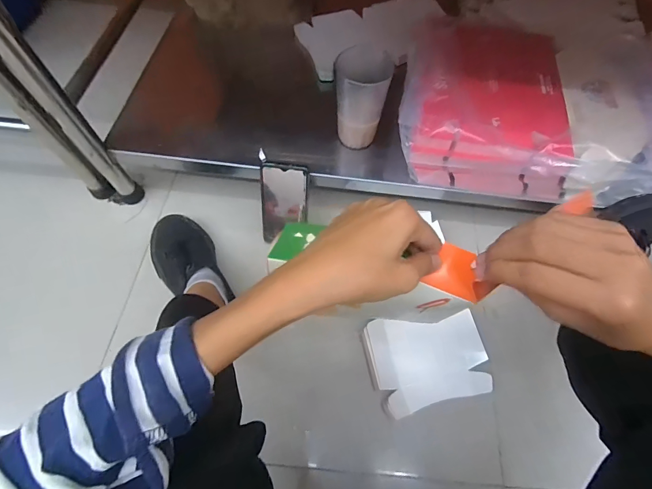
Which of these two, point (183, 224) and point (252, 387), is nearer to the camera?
point (252, 387)

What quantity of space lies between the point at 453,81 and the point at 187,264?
0.51 meters

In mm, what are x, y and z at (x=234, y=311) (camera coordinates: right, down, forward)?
(-48, 35, 202)

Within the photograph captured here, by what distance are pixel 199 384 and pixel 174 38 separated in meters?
0.76

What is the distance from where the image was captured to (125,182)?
67.8 cm

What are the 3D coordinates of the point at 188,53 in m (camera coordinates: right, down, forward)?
(-0.273, -0.382, 0.725)

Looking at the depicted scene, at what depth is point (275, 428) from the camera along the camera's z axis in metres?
0.52

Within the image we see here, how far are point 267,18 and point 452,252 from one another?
0.69 meters

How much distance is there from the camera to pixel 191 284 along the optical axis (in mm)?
542

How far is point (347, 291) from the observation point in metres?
0.20

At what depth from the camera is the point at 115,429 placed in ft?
0.61

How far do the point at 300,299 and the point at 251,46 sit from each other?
709 mm

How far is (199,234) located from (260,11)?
468 millimetres

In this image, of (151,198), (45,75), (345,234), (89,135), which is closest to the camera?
(345,234)

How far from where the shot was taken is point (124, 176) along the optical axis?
0.67 meters

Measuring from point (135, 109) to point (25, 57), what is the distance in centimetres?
21.6

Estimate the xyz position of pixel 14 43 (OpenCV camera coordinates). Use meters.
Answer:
(-0.363, -0.236, 0.436)

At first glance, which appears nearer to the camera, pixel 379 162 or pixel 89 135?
pixel 89 135

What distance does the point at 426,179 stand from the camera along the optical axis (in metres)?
0.57

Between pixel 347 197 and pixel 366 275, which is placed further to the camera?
pixel 347 197

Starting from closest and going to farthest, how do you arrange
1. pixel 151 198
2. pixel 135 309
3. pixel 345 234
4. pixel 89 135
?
1. pixel 345 234
2. pixel 89 135
3. pixel 135 309
4. pixel 151 198

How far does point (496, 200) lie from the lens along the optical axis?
600 millimetres

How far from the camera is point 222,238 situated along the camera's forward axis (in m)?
0.75
